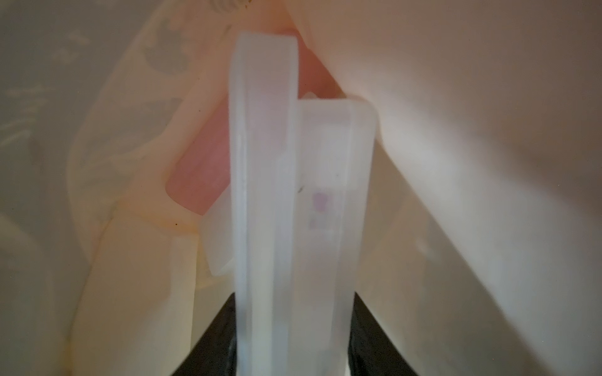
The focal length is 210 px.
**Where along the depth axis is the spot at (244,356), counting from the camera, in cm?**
Estimated at 8 centimetres.

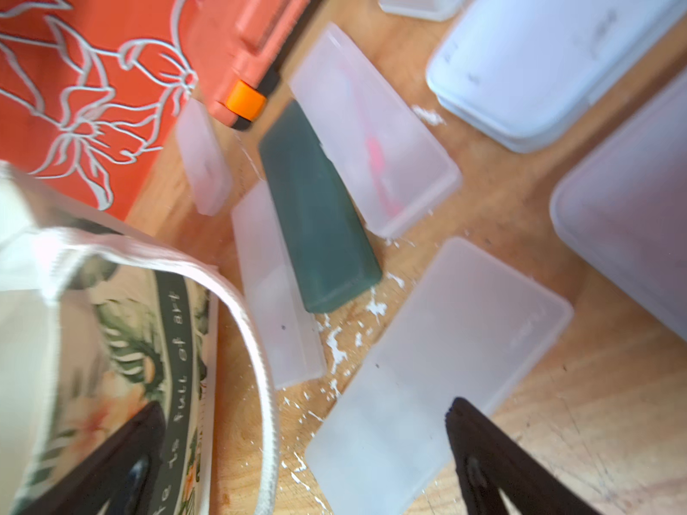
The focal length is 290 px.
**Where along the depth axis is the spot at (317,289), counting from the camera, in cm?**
Estimated at 24 centimetres.

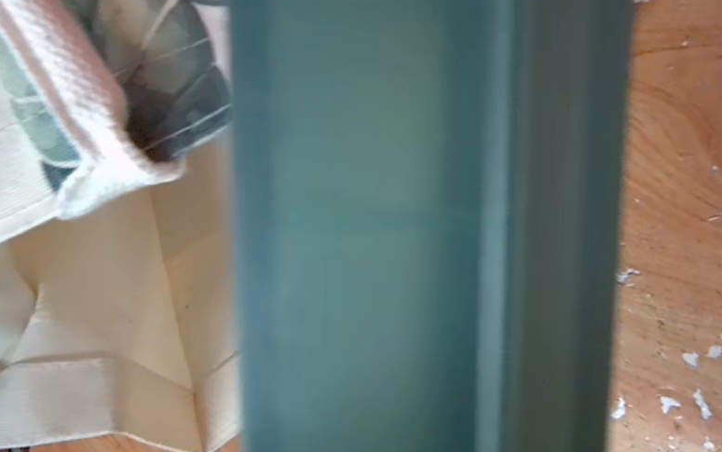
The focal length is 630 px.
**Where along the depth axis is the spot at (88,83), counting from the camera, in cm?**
Estimated at 17 centimetres.

